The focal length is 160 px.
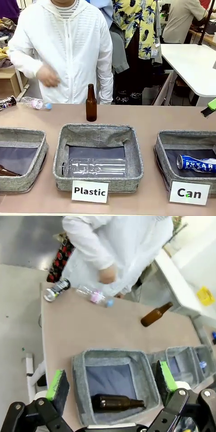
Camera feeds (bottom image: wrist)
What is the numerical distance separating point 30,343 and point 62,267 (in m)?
0.715

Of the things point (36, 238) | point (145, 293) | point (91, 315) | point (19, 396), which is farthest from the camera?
point (145, 293)

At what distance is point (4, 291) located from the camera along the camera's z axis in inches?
53.94

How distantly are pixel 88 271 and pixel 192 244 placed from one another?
1931 millimetres

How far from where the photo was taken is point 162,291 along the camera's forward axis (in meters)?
2.336

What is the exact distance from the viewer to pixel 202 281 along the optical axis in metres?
2.352

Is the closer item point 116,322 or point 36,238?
point 116,322

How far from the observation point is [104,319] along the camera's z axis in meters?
0.689

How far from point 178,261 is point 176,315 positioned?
1.326m

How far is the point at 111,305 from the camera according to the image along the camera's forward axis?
760 mm

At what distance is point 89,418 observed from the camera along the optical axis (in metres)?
0.373

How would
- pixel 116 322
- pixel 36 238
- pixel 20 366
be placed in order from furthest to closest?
1. pixel 36 238
2. pixel 20 366
3. pixel 116 322

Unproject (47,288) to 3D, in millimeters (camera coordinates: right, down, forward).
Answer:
(-211, -124, 536)

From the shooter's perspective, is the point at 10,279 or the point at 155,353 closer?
the point at 155,353

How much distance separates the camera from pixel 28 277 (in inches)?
64.24

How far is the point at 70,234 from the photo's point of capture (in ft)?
1.736

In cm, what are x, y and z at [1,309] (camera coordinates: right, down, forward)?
(-97.5, -13.8, 127.5)

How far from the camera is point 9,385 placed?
1019 mm

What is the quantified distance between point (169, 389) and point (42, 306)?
532 millimetres

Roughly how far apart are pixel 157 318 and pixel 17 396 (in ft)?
3.668

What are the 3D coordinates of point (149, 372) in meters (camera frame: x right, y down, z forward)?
(0.157, 0.182, 0.580)

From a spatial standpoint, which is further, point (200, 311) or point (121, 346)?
point (200, 311)

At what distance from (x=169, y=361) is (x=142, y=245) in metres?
0.583
